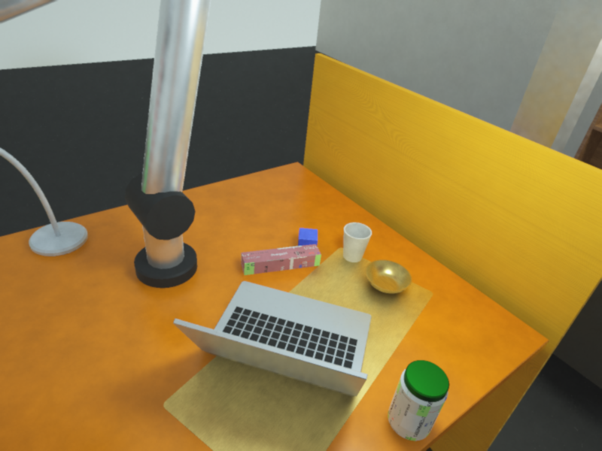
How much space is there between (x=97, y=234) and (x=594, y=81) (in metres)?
1.75

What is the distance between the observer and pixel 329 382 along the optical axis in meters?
0.72

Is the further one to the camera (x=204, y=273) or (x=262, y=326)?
(x=204, y=273)

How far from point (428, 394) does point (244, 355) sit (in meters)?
0.30

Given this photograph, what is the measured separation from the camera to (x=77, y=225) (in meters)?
1.08

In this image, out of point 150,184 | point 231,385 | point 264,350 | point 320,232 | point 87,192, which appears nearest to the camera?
point 264,350

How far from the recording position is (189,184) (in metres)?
2.67

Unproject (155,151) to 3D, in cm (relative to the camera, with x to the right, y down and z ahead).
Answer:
(-27.6, -14.1, 81.2)

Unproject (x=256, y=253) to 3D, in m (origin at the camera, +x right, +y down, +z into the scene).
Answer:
(-0.105, 0.067, 1.024)

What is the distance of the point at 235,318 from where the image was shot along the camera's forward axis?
885 mm

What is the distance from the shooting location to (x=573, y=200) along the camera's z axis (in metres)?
0.85

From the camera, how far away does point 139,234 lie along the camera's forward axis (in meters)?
1.10

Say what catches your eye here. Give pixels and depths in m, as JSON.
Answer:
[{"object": "laptop", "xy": [290, 333], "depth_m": 0.868}, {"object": "cup", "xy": [354, 244], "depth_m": 1.049}, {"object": "box", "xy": [280, 259], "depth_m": 1.017}, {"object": "jar", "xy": [418, 400], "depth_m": 0.661}]

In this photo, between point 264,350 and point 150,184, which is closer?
point 264,350

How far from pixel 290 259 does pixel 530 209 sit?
54.5 centimetres

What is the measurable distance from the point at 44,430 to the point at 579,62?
1.82 meters

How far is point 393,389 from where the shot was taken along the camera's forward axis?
2.618ft

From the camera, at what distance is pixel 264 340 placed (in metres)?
0.85
